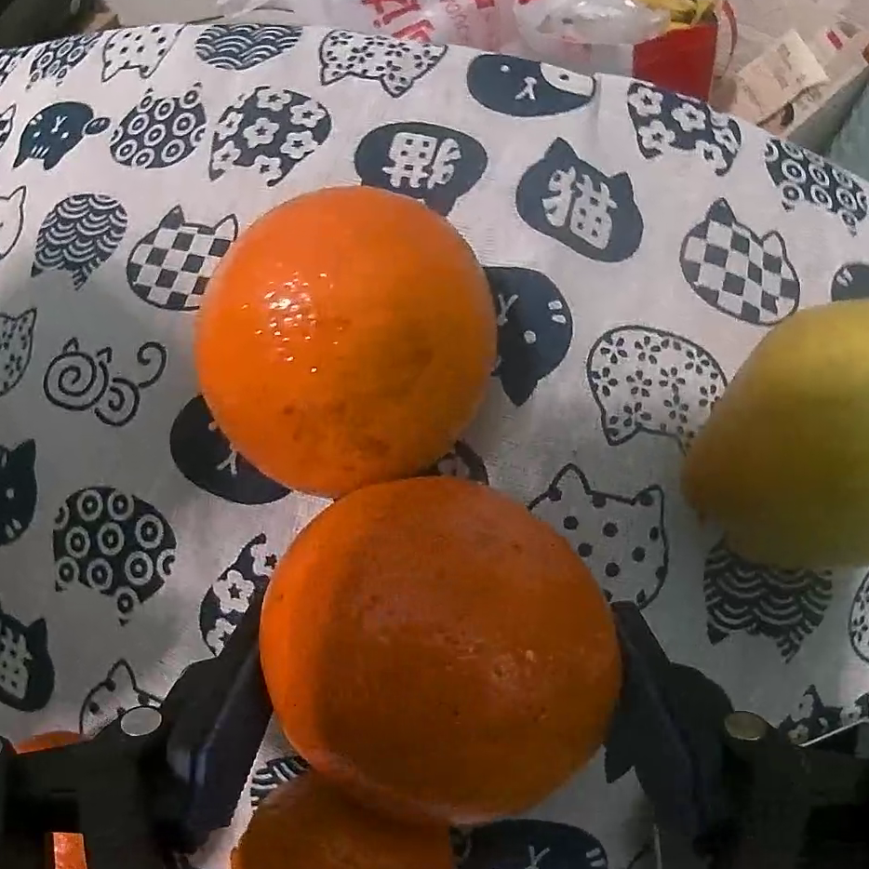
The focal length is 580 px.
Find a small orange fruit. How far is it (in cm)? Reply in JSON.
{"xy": [345, 345], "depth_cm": 9.5}
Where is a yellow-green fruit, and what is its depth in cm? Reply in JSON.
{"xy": [847, 434], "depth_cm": 9.0}
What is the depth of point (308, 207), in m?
0.10
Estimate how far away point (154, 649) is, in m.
0.13
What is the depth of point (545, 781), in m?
0.08
